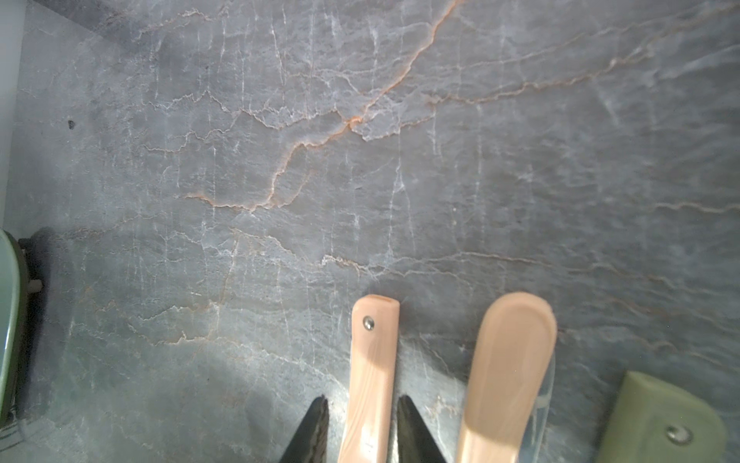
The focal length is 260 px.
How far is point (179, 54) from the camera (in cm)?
19.4
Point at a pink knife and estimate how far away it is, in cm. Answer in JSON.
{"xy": [375, 360], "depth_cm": 11.4}
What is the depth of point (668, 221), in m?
0.083
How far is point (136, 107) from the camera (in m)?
0.217
